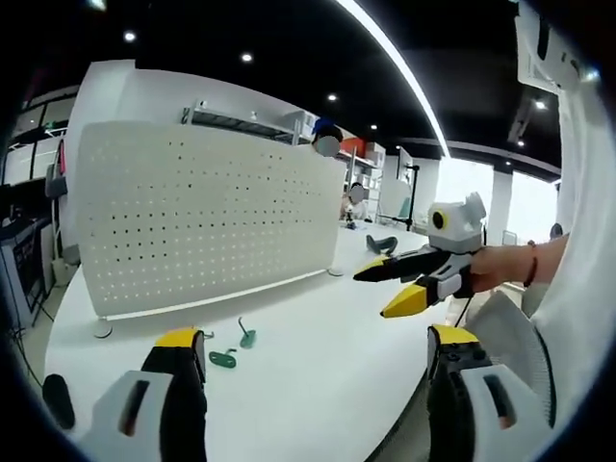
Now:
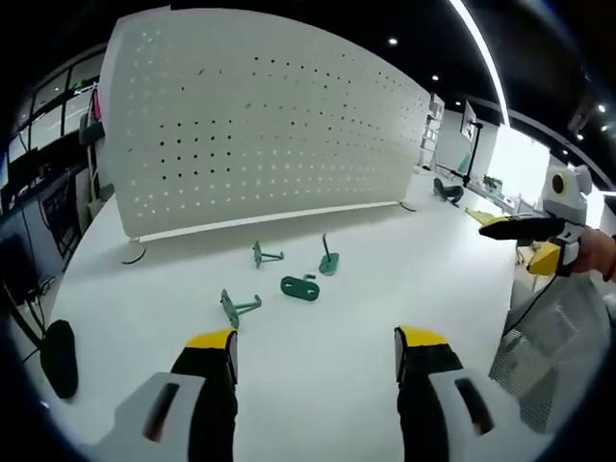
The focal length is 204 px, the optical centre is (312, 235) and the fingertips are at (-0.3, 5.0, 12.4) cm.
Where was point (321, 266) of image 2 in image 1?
[242, 341]
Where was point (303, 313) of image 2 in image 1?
[227, 381]
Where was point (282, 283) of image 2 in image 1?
[210, 356]
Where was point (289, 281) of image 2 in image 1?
[214, 355]
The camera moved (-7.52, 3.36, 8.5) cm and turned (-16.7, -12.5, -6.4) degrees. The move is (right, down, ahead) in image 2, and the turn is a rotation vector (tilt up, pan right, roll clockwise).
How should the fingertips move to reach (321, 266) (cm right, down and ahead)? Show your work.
Same point in image 1: (242, 341)
Lens distortion: too large to triangulate
Estimated depth ≈ 28.2 cm
Right of the camera = (x - centre x) * depth / focal length = (321 - 312) * 28.2 / 204 = 1.2 cm
Down from the camera = (y - centre y) * depth / focal length = (266 - 235) * 28.2 / 204 = 4.3 cm
Offset = (right, down, depth) - fingertips = (1.2, 4.3, 28.2) - (-0.3, 5.0, 12.4) = (1.5, -0.7, 15.8) cm
Is that point where the fingertips would close? no
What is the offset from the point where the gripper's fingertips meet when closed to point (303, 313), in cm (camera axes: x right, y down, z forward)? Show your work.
Same point in image 1: (227, 381)
Lens distortion: too large to triangulate
Estimated depth ≈ 21.2 cm
Right of the camera ≈ -1.0 cm
Down from the camera ≈ 8.5 cm
Offset = (right, down, depth) - fingertips = (-1.0, 8.5, 21.2) - (-0.3, 5.0, 12.4) = (-0.7, 3.5, 8.8) cm
Is that point where the fingertips would close? no
